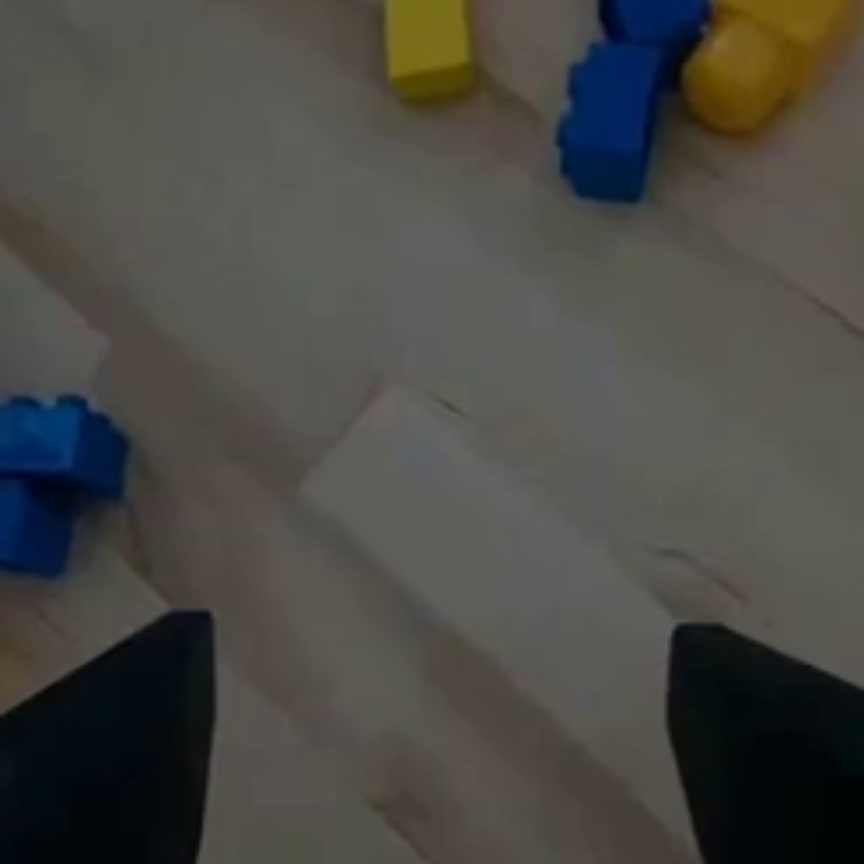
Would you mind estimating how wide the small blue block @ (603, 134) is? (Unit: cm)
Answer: Somewhere near 2.4 centimeters.
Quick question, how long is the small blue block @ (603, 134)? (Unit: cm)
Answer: Estimated 4.1 centimeters.
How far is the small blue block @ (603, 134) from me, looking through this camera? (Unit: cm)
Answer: It's about 30.6 centimeters away.
